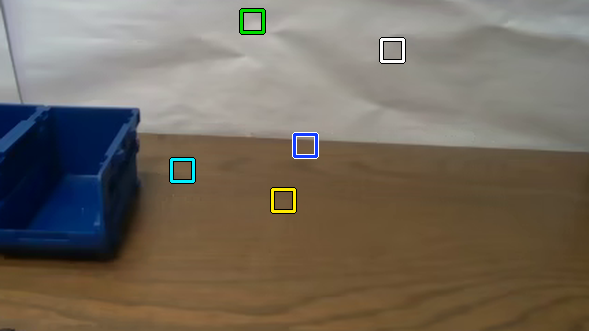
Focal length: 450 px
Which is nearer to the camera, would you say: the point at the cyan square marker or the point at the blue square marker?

the point at the cyan square marker

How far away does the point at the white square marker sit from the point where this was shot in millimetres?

531 mm

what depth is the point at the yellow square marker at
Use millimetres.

439 mm

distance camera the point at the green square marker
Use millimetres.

508 mm

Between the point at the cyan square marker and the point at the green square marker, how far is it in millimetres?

184 mm

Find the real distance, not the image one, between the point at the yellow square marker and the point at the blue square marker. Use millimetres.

125 mm

